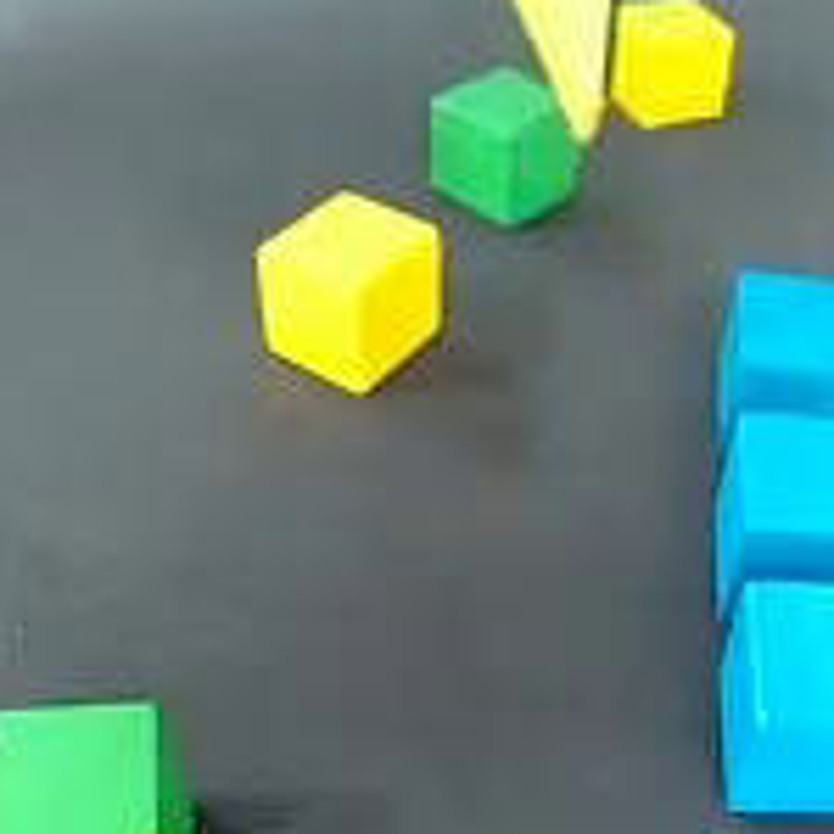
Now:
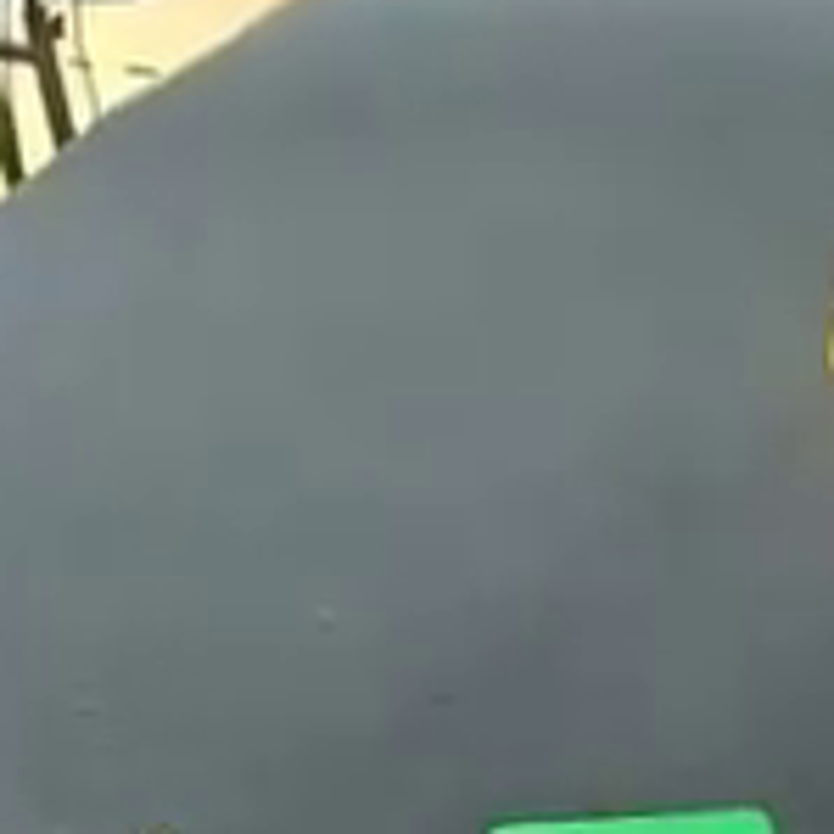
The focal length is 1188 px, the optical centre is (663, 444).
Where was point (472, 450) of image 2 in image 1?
[2, 451]
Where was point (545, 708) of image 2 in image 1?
[51, 635]
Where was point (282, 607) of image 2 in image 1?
out of view
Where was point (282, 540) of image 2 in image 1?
out of view
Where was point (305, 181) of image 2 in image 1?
out of view
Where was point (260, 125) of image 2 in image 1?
out of view
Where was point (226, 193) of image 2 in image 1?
out of view
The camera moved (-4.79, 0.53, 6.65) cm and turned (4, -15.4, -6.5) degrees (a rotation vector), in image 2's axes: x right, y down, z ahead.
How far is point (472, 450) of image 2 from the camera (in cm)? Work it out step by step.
In image 1: (2, 451)
Lens distortion: too large to triangulate
Depth ≈ 20.2 cm
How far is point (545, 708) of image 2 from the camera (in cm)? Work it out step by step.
In image 1: (51, 635)
Lens distortion: too large to triangulate
Depth ≈ 16.2 cm
